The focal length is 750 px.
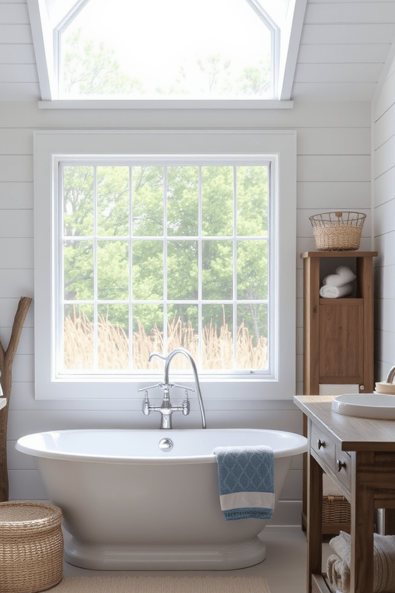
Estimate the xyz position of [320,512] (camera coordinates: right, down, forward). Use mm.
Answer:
(502, 881, 3062)

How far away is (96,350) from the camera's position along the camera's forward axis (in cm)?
449

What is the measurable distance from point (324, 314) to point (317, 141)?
3.39 feet

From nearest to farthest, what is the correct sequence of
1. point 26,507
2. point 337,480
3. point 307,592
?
point 337,480 → point 307,592 → point 26,507

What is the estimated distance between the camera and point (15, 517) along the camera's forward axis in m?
3.56

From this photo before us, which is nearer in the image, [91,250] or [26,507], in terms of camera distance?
[26,507]

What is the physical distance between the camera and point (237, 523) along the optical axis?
3.62 metres

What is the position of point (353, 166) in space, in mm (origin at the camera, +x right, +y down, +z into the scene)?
(909, -755, 4475)

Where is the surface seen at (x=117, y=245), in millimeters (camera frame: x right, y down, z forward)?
(-485, -307, 4536)

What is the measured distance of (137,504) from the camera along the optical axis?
3550 millimetres

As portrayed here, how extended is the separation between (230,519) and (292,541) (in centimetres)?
77

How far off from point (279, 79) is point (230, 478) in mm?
2285

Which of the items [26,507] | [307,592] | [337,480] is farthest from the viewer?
[26,507]

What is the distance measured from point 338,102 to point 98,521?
2.71 m

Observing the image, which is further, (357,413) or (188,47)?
(188,47)

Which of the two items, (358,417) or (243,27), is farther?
(243,27)

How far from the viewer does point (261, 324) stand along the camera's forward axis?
455cm

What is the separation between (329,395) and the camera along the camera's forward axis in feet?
11.1

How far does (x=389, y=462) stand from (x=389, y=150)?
2.33 metres

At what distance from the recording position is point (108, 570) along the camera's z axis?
143 inches

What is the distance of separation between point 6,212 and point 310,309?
1.83 m

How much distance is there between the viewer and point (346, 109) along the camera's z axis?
4.47 metres

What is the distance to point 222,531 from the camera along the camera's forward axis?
11.9ft
